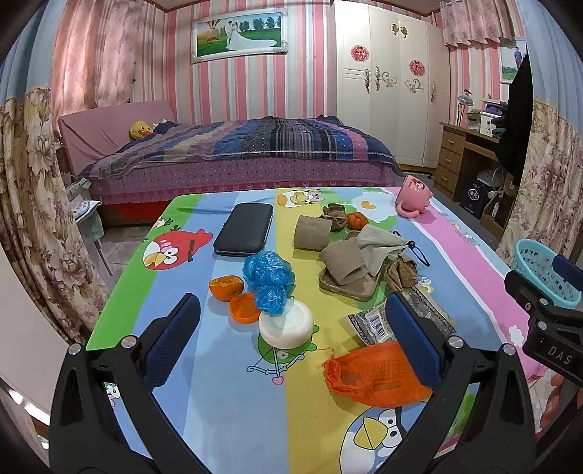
Q: What's the camera's distance to pixel (202, 276)?
A: Looks like 0.31 metres.
Q: Please tell me whether the point near (345, 288) or pixel (331, 84) is farther from the camera.
A: Pixel (331, 84) lies farther out.
Q: what depth is the white disc near (287, 323) at
A: About 0.22 metres.
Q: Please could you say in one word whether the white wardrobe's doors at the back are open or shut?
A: Shut
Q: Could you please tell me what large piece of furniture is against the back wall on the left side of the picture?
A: It is a bed with a dark patterned cover.
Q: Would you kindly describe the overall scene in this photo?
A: The photo shows a bedroom with pink striped wallpaper, and a colourful cartoon-patterned surface in the foreground holds a scattered mix of small items, including cloths and plastic bags. Behind it are a bed, a white wardrobe and a wooden desk. Black parts of a gripper or robot are visible along the lower and right edges.
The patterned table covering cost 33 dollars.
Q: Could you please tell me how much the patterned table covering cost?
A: The patterned table covering cost 33 dollars.
